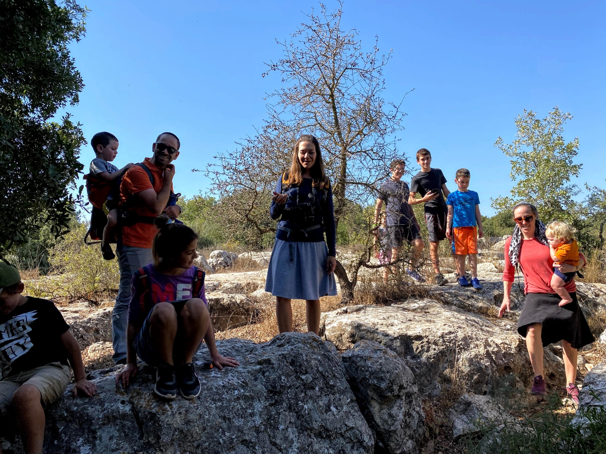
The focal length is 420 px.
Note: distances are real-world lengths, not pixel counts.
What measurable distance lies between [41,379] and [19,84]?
350 centimetres

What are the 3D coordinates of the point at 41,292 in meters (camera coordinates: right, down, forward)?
(-5.06, 1.27, 8.17)

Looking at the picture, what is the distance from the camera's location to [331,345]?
3.17m

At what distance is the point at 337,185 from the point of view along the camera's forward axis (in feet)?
20.1

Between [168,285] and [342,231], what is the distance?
4.79 m

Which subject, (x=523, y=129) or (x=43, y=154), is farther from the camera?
(x=523, y=129)

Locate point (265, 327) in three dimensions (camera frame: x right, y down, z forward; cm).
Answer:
(-52, 138, 579)

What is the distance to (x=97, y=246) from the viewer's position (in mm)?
8938

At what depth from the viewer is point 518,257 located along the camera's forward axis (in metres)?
4.30

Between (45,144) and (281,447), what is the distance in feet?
11.5

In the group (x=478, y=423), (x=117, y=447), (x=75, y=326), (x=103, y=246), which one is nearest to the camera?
(x=117, y=447)

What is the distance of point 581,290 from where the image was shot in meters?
6.92

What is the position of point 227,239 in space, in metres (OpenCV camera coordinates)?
(-1.20, 0.19, 6.70)

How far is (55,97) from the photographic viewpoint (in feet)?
16.3

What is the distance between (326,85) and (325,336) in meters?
3.54

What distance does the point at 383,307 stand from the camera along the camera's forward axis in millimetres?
5680

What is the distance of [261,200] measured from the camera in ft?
19.9

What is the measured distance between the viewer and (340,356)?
3361 millimetres

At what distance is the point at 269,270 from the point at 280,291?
330 mm

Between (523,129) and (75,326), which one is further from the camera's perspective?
(523,129)

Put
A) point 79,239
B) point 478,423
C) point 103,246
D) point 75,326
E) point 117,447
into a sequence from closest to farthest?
point 117,447 < point 478,423 < point 103,246 < point 75,326 < point 79,239

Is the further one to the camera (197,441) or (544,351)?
(544,351)

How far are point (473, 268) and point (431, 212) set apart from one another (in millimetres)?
1078
